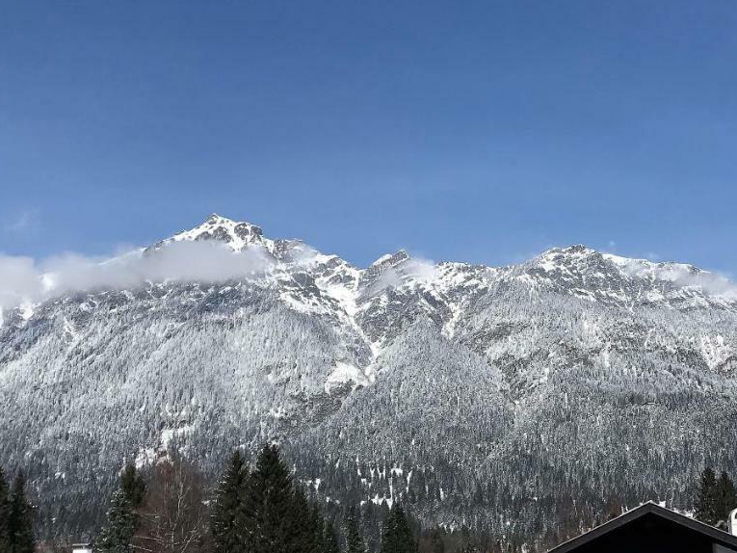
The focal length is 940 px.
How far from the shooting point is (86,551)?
51.7 meters

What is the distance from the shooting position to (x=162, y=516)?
80.7 m

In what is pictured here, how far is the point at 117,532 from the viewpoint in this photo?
80156mm

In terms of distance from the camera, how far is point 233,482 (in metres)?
72.5

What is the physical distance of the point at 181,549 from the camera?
77050 mm

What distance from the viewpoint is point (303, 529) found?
61898 mm

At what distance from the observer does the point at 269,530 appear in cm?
6001

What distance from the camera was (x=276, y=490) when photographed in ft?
204

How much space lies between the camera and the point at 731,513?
25.1 m
